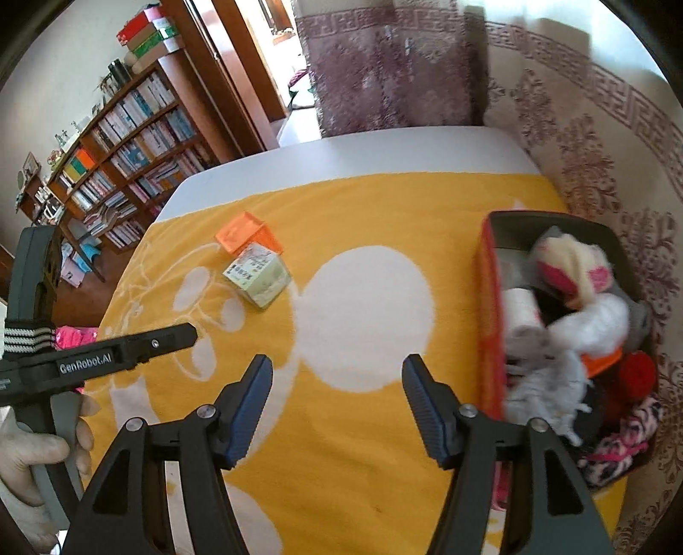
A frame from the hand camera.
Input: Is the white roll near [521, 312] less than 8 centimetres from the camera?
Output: nope
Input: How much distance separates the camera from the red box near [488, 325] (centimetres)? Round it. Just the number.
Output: 18
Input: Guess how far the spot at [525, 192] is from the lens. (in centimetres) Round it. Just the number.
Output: 27
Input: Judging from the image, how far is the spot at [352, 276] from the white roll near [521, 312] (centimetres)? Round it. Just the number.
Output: 17
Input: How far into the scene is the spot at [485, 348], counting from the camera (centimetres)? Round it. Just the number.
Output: 18
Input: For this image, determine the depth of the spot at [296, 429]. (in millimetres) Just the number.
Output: 203
